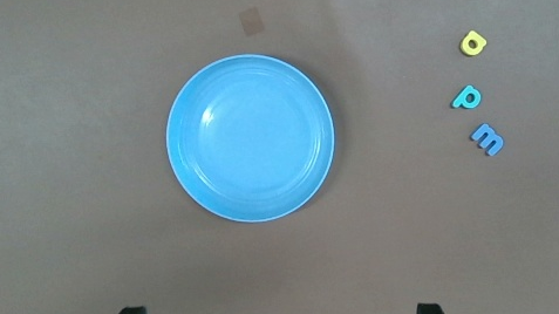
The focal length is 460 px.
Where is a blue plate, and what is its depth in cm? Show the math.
Location: (251, 140)
Opposite edges: (190, 78), (310, 198)
Size in the image = sqrt((310 - 190)**2 + (198 - 78)**2) = 170 px
Actual size ~ 19.8 cm
Depth = focal length * actual size / size in the image = 460 * 19.8 / 170 = 53.6 cm
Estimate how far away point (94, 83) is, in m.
0.554
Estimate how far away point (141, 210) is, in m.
0.570
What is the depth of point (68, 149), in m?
0.563
